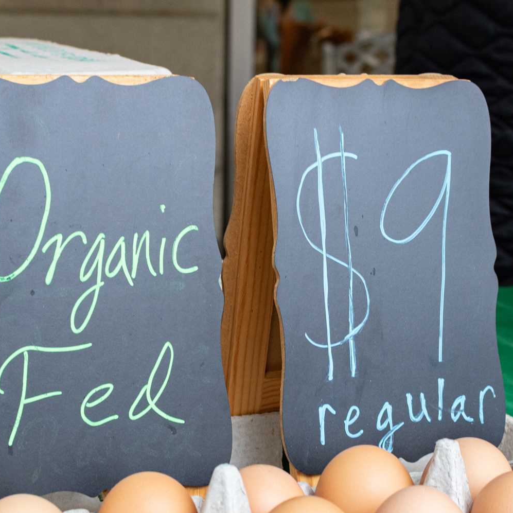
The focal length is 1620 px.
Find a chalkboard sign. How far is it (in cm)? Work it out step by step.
Pixel: (87, 282)
Opposite edges: (70, 78), (100, 489)
Size in the image = sqrt((100 - 70)^2 + (489 - 78)^2) = 412 px
Physical size: about 18.2 cm
Distance = focal length * physical size / size in the image = 1620 * 18.2 / 412 = 71.6 cm
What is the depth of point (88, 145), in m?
0.710
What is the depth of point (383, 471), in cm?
70.7
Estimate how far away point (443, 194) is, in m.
0.775
